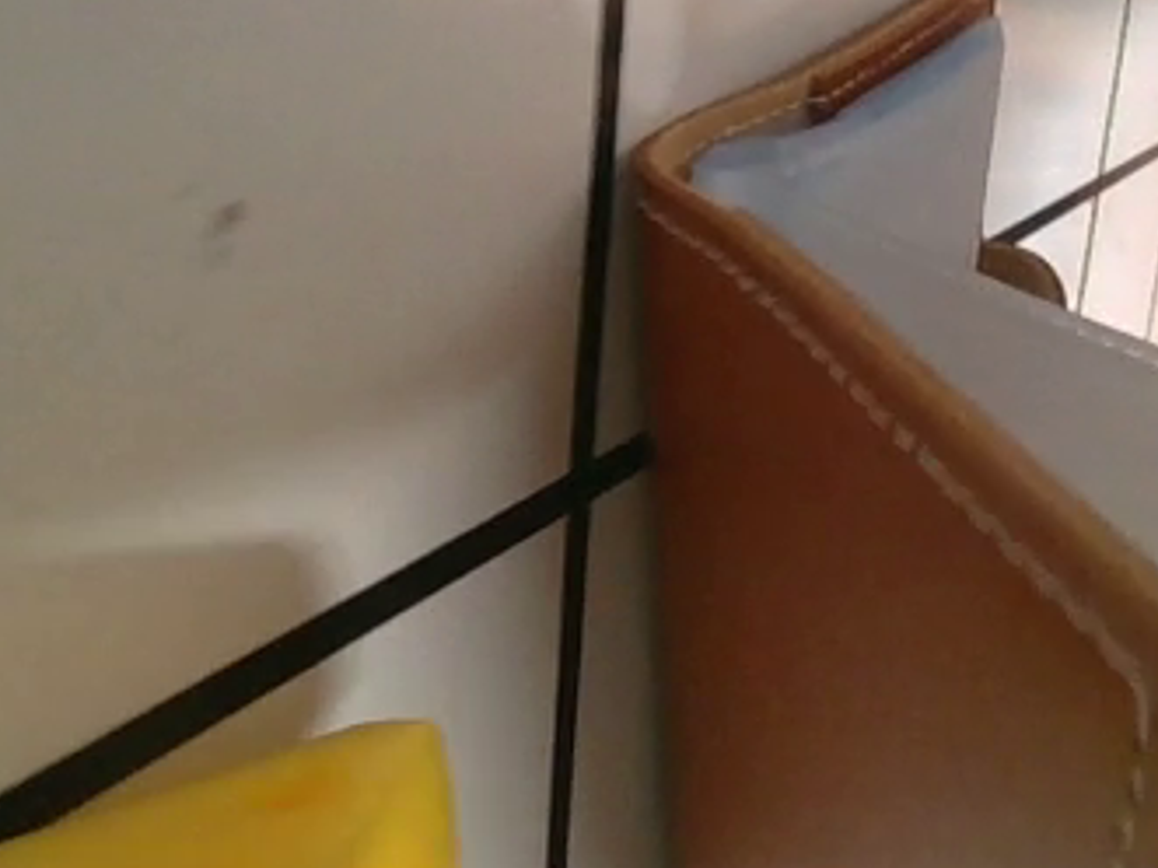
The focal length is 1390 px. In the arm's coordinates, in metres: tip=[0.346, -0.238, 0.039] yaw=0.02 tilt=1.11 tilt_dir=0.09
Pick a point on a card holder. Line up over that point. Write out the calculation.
Card holder: pixel (995, 565)
Going straight down, the gripper lands at: (755, 789)
Error right in the picture ≈ -0.002 m
Error up in the picture ≈ 0.023 m
Picture right, in the arm's axes = (cos(yaw), sin(yaw)) = (cos(0.02), sin(0.02)) = (1.000, 0.020)
Picture up, in the arm's axes = (-sin(yaw), cos(yaw)) = (-0.020, 1.000)
Move = error right · picture right + error up · picture up = -0.002 · (1.000, 0.020) + 0.023 · (-0.020, 1.000) = (-0.002, 0.023) m
Target = tip + move = (0.346, -0.238) + (-0.002, 0.023) = (0.344, -0.215) m
Distance to move = √((-0.002)² + 0.023²) = 0.023 m
Lined up before the move (within 0.02 m)? 0.023 ≥ 0.02, so no
